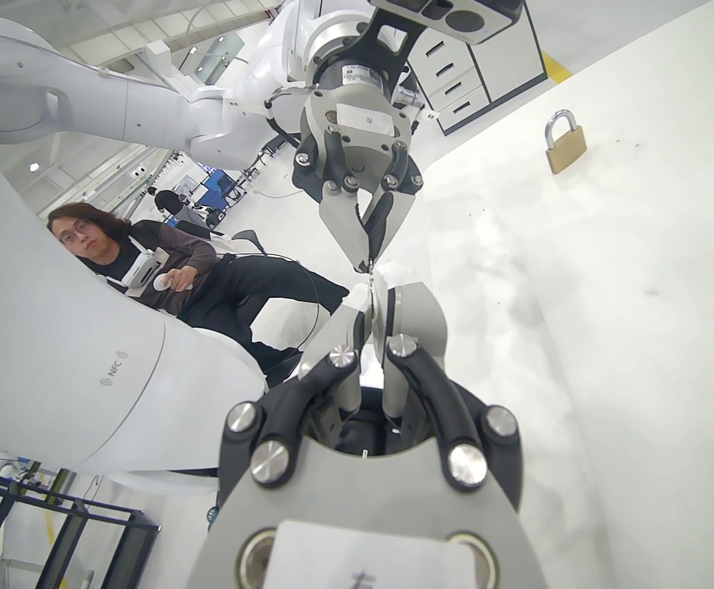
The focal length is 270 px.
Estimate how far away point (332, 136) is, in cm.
15.4
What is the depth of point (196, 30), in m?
4.252
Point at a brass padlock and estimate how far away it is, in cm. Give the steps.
Position in the image: (569, 148)
Endpoints: (547, 144), (583, 135)
Size in pixels = sqrt((583 - 547)**2 + (144 - 135)**2) = 37 px
True size ~ 4.0 cm
Depth = focal length * true size / size in pixels = 270 * 4.0 / 37 = 29.2 cm
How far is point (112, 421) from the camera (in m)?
0.268
